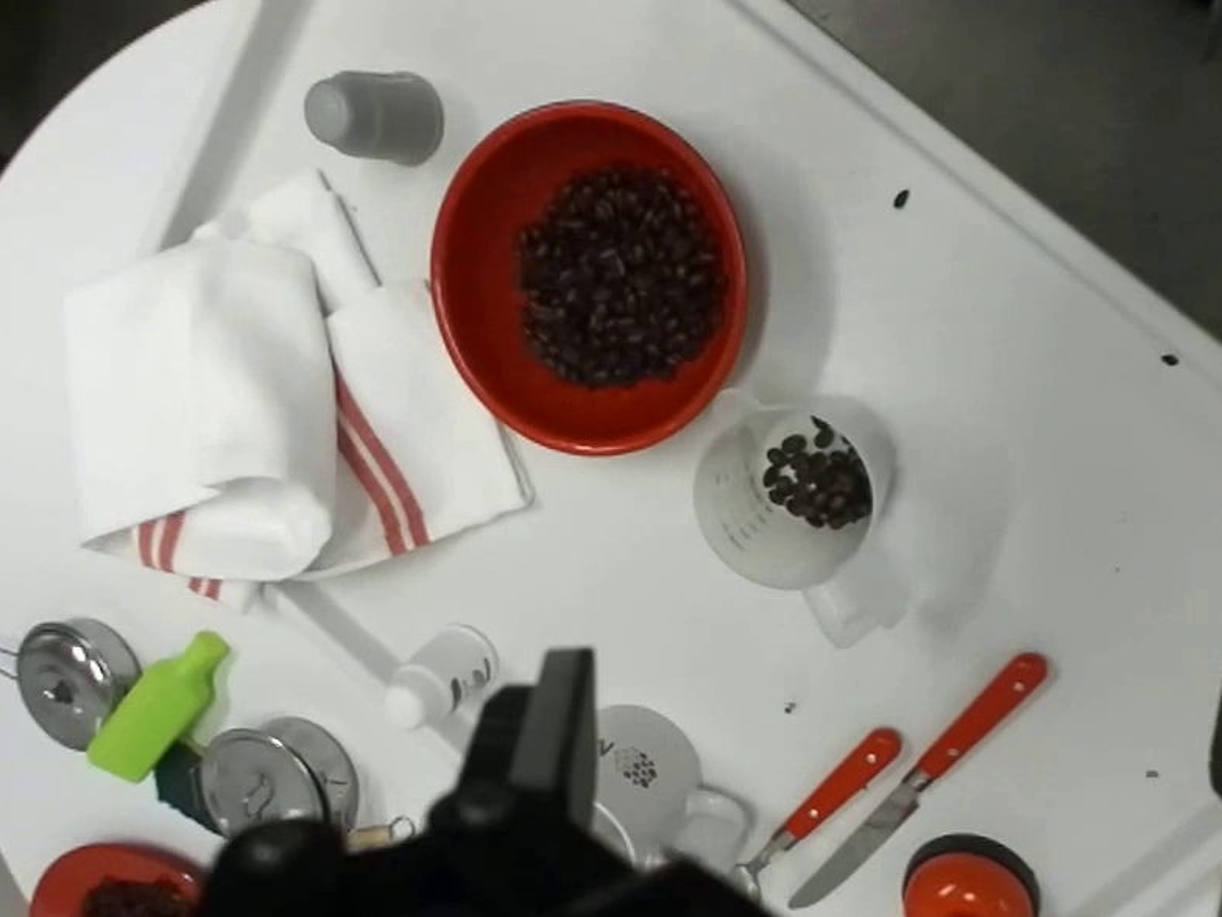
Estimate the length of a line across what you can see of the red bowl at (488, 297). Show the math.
Actual size ≈ 16.3 cm
Edge pixels: (589, 102), (589, 456)
Size in pixels = 456 − 102 = 354 px
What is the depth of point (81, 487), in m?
0.673
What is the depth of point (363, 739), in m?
0.748
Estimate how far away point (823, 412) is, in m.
0.543
